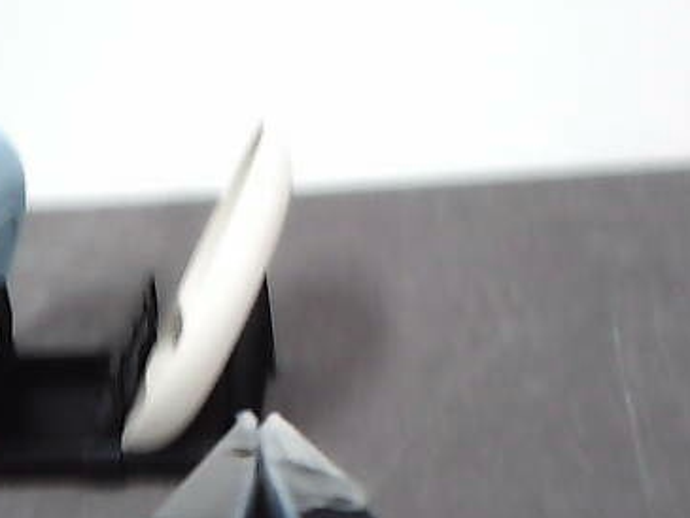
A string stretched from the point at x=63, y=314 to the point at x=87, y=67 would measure 10.6 inches.
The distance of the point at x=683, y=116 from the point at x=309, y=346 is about 18.3 inches.
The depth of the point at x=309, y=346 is 23.6 inches.
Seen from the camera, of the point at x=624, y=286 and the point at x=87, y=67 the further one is the point at x=87, y=67.
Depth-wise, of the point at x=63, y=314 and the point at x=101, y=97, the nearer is the point at x=63, y=314.
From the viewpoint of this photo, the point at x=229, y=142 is 32.9 inches away.
